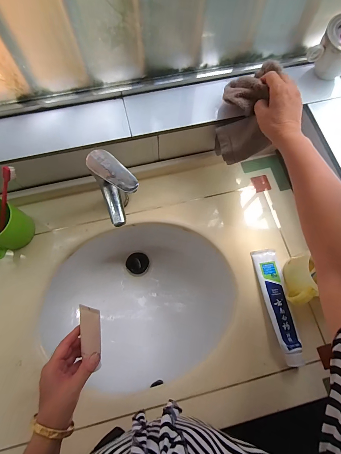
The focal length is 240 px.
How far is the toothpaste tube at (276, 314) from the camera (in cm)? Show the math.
Opposite edges: (261, 251), (297, 367)
True size ≈ 23.9 cm
Size in pixels = √((297 - 261)² + (367 - 251)²) = 121 px
Distance = focal length × true size / size in pixels = 240 × 23.9 / 121 = 47.4 cm
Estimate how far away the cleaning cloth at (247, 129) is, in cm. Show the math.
Opposite edges: (263, 63), (248, 158)
True size ≈ 17.0 cm
Size in pixels = √((263 - 248)² + (158 - 63)²) = 96 px
Distance = focal length × true size / size in pixels = 240 × 17.0 / 96 = 42.5 cm
